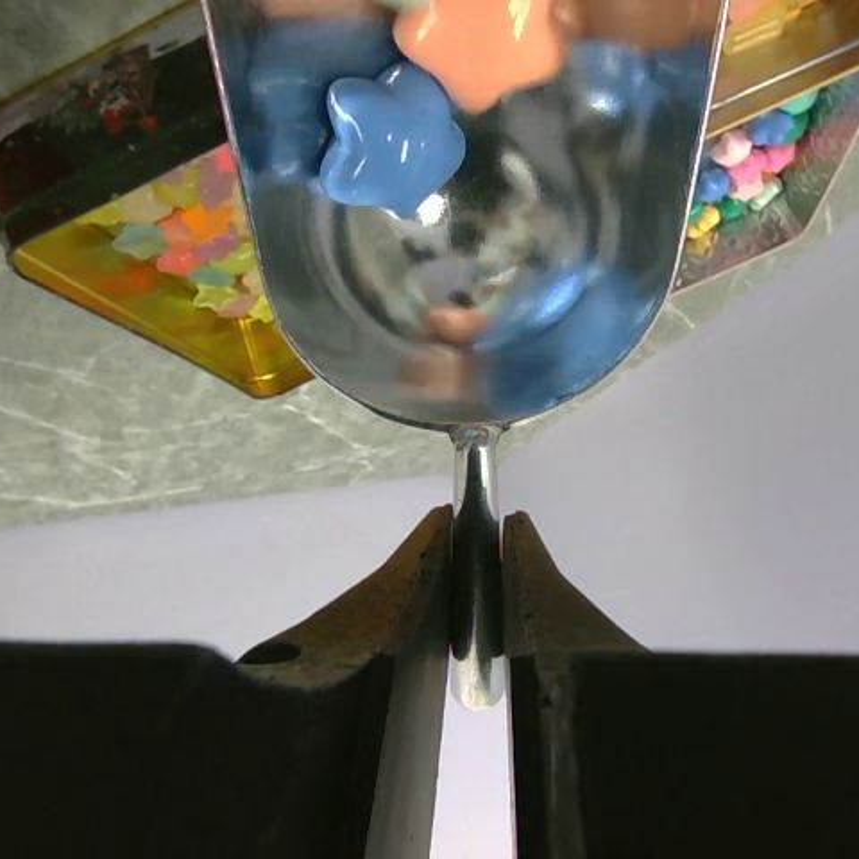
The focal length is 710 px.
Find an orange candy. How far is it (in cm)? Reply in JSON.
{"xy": [487, 34], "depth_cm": 8.9}
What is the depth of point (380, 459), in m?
0.705
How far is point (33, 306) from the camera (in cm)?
32.0
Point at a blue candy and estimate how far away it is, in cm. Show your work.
Pixel: (389, 140)
Edges: (385, 210), (404, 61)
Span in pixels = sqrt((404 - 385)^2 + (210 - 61)^2) = 150 px
Real span ≈ 1.9 cm
Distance = focal length * real span / span in pixels = 710 * 1.9 / 150 = 9.0 cm
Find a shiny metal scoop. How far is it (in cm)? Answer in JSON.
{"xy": [467, 253], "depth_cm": 10.5}
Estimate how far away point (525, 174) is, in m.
0.100
